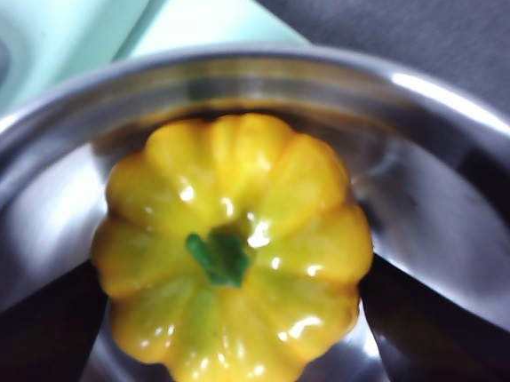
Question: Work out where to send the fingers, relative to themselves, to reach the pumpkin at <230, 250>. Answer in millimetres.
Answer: left by 2, up by 24 and back by 30

